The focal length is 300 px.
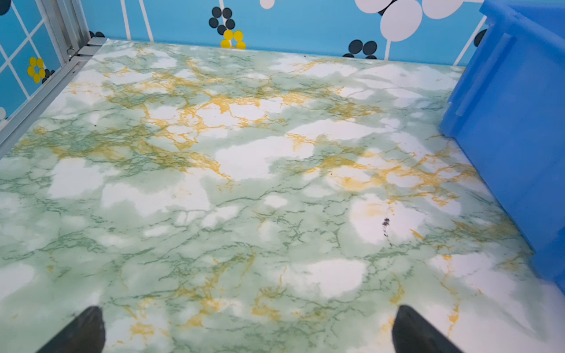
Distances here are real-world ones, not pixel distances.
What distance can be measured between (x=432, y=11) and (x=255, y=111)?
0.301m

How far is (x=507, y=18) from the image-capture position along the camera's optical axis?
9.85 inches

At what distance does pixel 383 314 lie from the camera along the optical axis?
0.665 ft

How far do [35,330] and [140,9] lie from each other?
380 mm

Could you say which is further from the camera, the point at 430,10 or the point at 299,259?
the point at 430,10

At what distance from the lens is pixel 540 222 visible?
24.5cm

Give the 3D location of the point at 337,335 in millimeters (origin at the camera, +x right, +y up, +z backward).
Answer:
(31, -88, -190)

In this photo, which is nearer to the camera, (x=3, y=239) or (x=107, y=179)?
(x=3, y=239)

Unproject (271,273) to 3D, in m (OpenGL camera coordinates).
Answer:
(-0.009, -0.061, -0.205)

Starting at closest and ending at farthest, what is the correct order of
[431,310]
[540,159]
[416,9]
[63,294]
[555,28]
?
[63,294]
[431,310]
[540,159]
[555,28]
[416,9]

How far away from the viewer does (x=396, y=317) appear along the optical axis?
101mm

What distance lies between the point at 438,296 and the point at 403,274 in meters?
0.023

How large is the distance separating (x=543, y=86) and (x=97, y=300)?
12.90 inches

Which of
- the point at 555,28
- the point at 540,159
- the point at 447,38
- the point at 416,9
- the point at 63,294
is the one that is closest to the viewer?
the point at 63,294

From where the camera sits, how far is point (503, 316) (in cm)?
21.7

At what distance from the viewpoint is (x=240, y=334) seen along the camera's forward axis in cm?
17.8

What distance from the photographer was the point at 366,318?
199 millimetres

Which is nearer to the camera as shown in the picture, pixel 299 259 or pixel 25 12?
pixel 299 259

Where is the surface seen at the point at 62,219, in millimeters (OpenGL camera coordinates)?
(-163, -30, -198)

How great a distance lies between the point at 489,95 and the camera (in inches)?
11.05

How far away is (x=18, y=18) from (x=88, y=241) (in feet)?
0.993

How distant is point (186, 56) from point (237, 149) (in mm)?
178

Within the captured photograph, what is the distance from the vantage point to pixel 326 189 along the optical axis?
0.260m
